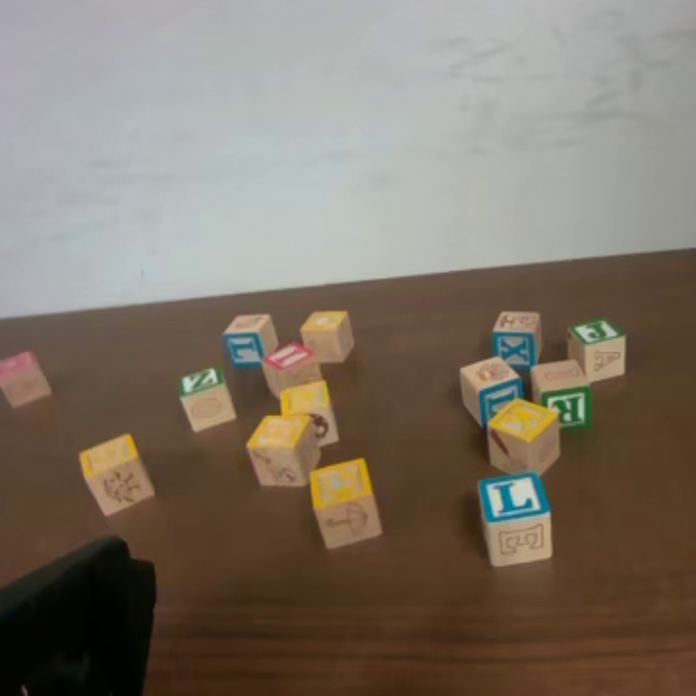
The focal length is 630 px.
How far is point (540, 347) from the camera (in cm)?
47.8
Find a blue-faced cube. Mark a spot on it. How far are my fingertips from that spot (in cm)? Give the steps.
Where the fingertips would meet: at (441, 576), depth ≈ 9.5 cm
Blue-faced cube: at (248, 331), depth ≈ 51.7 cm
Ahead = object depth − fingertip depth = 51.7 − 9.5 = 42.2 cm
Right of the fingertips ≈ -16.0 cm
Down from the fingertips ≈ -4.7 cm
Total distance = √(ahead² + right² + down²) = √(42.2² + (-16.0)² + (-4.7)²) = 45.4 cm
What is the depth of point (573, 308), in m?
0.543
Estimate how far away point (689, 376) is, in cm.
43.1
